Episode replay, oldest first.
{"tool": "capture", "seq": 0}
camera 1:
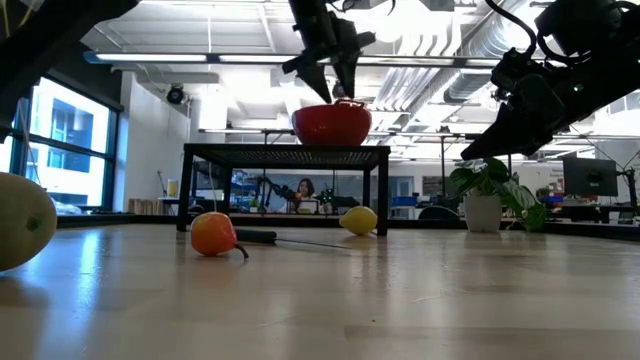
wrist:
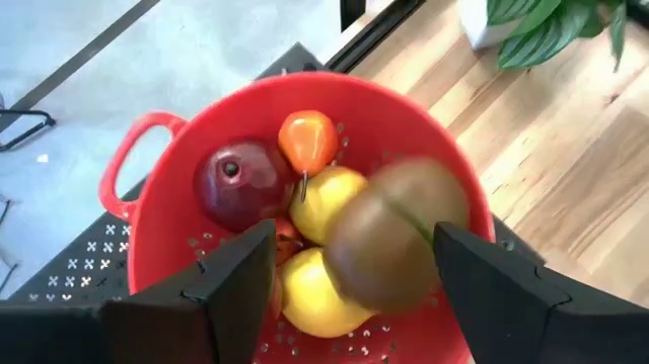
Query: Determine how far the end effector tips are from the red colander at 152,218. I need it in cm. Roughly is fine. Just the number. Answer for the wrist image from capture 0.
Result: 10
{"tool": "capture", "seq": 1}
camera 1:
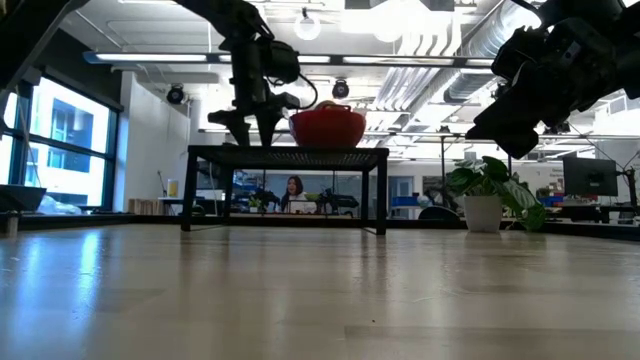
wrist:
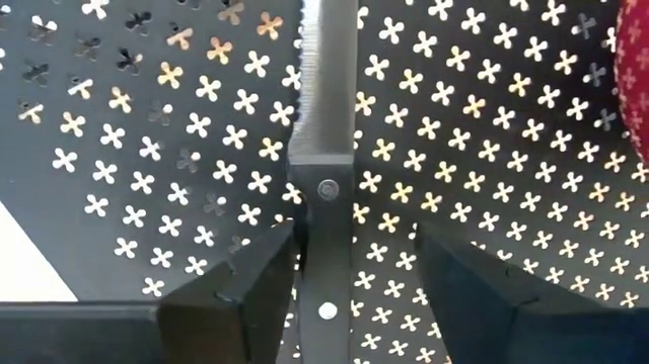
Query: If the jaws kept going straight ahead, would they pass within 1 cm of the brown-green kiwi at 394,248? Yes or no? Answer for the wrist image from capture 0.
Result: No
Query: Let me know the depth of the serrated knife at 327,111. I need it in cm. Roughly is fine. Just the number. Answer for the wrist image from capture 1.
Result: 10
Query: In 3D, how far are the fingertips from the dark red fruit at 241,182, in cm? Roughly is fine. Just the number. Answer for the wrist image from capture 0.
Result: 6
